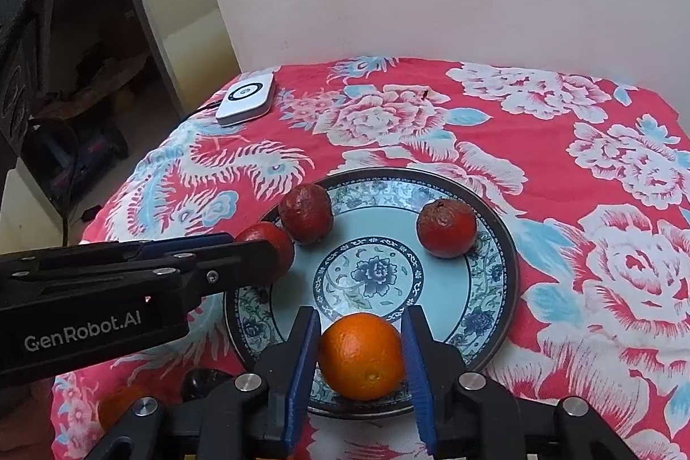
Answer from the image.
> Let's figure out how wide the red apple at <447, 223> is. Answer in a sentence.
Side to side, the width of the red apple at <447, 223> is about 2.9 cm.
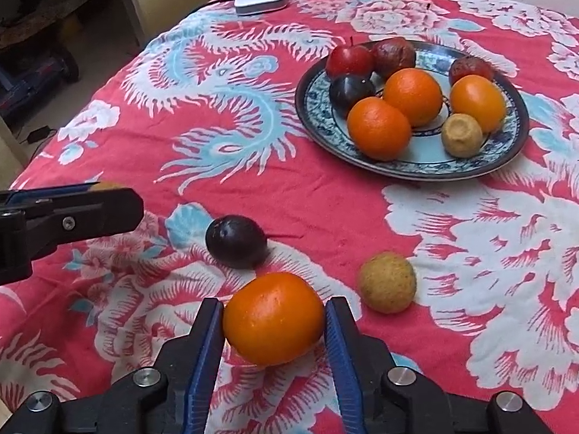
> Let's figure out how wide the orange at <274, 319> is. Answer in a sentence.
Side to side, the width of the orange at <274, 319> is about 3.2 cm.
